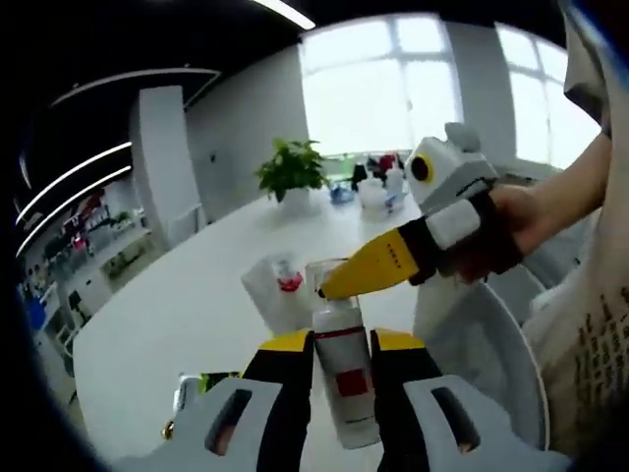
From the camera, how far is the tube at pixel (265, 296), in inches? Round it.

Somewhere near 10 in.

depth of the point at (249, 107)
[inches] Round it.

86 in, roughly.

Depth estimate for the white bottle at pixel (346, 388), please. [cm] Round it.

9 cm from the camera.

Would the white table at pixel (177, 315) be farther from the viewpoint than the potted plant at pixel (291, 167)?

nope

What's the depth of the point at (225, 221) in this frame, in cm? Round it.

113 cm or so.

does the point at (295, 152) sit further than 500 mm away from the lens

yep

